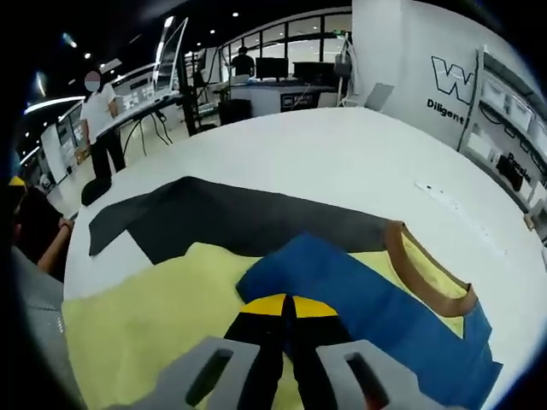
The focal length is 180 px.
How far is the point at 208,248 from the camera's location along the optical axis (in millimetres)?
123

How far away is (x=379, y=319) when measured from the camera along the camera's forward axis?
10.2cm

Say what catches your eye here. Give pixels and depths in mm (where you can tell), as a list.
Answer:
- yellow garment (145, 333)
- blue sleeve (367, 299): 114 mm
- brown collar (427, 278): 119 mm
- dark grey template (222, 218): 181 mm
- white table (342, 162): 277 mm

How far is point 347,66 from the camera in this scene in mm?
1564

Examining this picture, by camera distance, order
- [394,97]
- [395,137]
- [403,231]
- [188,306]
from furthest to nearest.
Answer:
[394,97] > [395,137] > [403,231] > [188,306]

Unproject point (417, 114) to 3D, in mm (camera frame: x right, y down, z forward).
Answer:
(1681, -1262, 1550)

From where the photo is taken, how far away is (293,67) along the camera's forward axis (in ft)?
9.389

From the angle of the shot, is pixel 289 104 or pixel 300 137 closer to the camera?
pixel 300 137

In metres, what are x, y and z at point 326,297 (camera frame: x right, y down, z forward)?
(0.030, 0.059, 0.116)

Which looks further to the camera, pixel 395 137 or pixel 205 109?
pixel 205 109

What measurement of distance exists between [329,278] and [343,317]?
3.2 centimetres

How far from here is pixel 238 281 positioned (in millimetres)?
116

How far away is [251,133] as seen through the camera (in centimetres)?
37.5

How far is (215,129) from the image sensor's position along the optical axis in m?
0.419

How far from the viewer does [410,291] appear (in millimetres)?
115

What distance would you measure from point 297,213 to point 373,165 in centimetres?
19.2

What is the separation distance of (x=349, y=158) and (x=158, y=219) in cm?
30.6

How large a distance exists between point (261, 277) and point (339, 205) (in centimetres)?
12.8
